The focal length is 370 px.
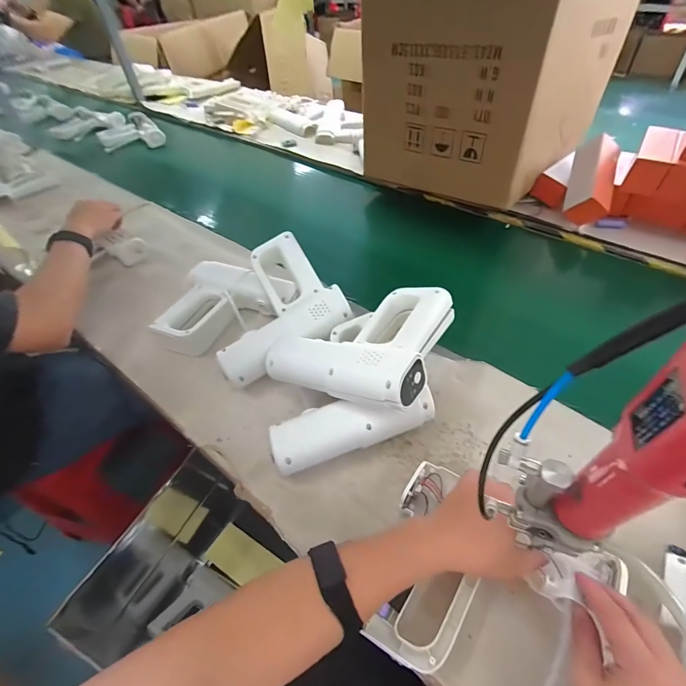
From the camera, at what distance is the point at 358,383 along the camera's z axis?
16.42 inches

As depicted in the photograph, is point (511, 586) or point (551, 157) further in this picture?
point (551, 157)

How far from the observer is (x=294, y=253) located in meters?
0.597

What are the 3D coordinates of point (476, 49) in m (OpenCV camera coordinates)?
(0.230, -0.503, 0.629)

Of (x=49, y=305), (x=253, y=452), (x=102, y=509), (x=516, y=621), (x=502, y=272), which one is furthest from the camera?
(x=102, y=509)

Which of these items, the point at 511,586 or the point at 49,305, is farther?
the point at 49,305

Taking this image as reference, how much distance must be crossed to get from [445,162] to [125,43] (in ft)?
6.446

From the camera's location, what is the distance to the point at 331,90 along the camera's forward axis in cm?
228.4

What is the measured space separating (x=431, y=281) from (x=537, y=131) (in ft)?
1.457

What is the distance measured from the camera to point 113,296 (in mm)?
749

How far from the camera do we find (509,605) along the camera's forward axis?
1.205 ft

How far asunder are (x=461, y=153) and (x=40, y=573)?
1565 mm

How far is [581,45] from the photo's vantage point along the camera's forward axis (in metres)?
0.663

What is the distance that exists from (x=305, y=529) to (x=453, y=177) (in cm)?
73.5

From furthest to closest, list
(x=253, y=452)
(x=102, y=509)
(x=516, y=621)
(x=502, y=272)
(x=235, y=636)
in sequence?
(x=102, y=509) > (x=502, y=272) > (x=253, y=452) > (x=516, y=621) > (x=235, y=636)

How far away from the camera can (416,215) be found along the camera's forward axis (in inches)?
39.74

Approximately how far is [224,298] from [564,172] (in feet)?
2.554

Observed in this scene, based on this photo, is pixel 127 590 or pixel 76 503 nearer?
pixel 127 590

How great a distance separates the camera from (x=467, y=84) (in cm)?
66.6

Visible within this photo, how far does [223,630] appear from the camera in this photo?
0.295 meters

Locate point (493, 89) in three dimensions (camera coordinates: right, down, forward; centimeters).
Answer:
(26.7, -44.9, 64.8)

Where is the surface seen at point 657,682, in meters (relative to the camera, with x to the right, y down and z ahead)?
(0.211, 0.228, 0.236)

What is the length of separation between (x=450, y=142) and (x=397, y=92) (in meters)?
0.150
